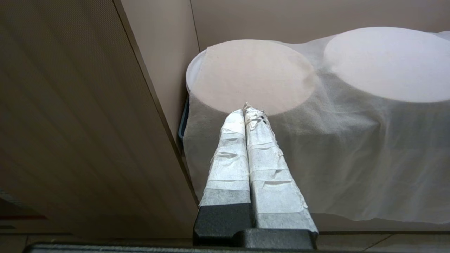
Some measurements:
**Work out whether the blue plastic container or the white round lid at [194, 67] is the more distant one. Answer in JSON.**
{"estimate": "white round lid"}

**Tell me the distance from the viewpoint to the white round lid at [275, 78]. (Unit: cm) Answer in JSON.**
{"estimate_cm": 41.3}

